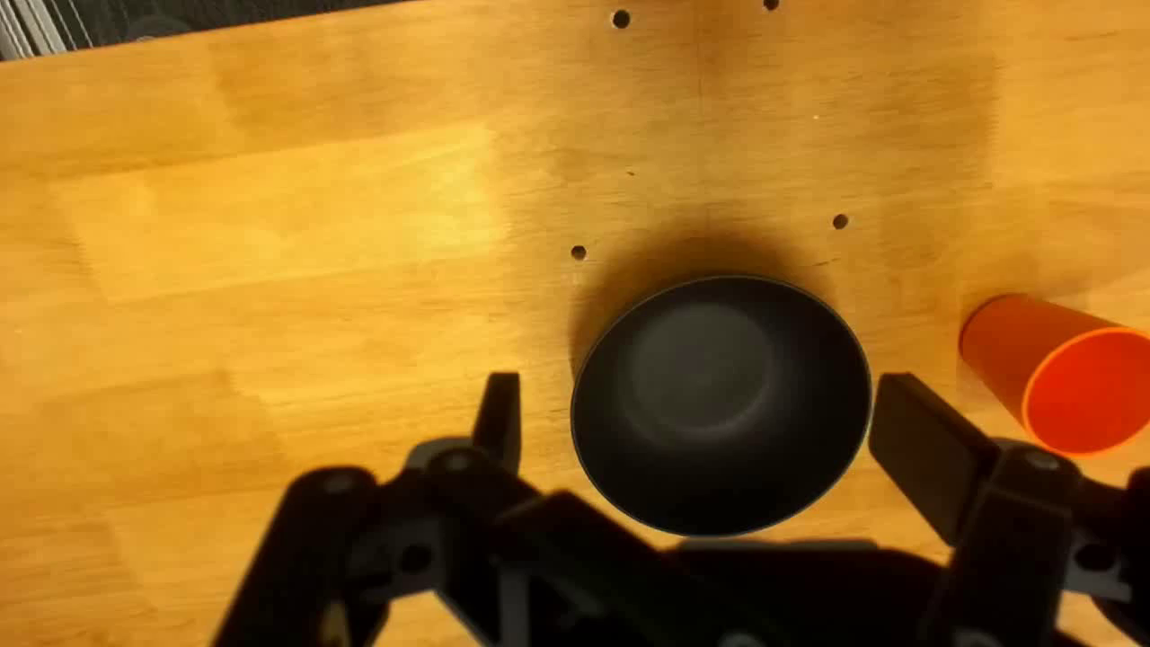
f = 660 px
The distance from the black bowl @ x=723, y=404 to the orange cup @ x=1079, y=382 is 213 millimeters.
